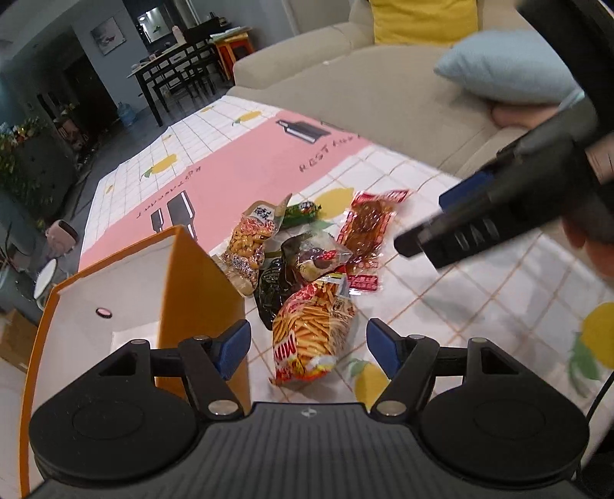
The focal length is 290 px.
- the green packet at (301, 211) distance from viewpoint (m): 0.320
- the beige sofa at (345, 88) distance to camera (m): 0.579
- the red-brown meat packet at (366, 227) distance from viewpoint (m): 0.290
